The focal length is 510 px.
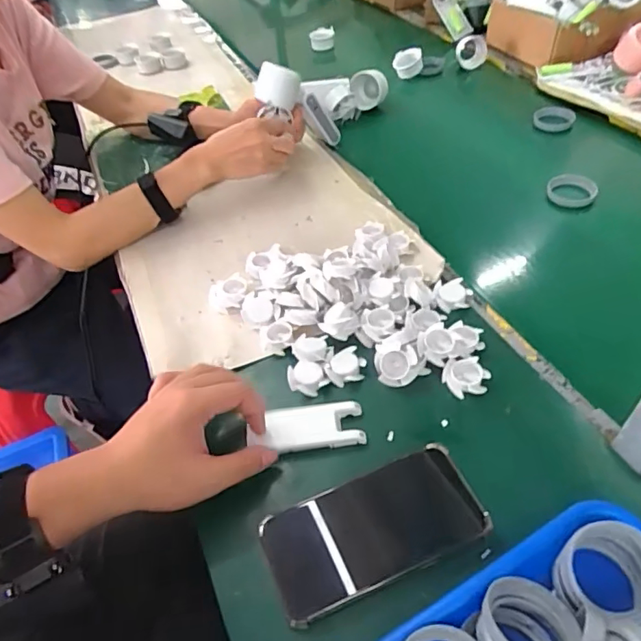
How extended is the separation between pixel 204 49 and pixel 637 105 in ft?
3.187

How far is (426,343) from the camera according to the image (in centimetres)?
48.5

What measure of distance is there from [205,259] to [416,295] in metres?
0.281

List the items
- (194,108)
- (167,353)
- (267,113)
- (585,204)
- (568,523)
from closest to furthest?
(568,523) → (167,353) → (585,204) → (267,113) → (194,108)

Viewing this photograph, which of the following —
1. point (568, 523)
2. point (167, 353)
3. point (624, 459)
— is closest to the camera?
point (568, 523)

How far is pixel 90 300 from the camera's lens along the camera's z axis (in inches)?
39.89

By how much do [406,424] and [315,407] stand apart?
0.083 metres

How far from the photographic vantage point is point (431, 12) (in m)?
1.246

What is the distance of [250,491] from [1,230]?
0.467 m

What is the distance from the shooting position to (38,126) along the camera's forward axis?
819 millimetres

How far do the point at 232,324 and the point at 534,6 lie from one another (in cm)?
89.3

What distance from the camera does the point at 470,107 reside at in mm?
1039

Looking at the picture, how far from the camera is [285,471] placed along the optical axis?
0.449 meters

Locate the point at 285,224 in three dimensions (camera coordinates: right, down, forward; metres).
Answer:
(-0.048, -0.130, 0.691)

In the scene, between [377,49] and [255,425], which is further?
[377,49]

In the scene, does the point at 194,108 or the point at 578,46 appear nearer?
the point at 194,108

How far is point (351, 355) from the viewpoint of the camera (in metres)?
0.503

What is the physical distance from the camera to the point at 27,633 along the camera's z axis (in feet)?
1.259

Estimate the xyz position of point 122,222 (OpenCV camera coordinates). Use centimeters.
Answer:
(-25.9, -12.7, 66.4)

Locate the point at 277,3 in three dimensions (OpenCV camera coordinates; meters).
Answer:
(-0.195, -1.426, 2.285)

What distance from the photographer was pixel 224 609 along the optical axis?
368 mm

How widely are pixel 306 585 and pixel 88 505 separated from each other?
169 millimetres

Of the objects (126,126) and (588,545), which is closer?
(588,545)
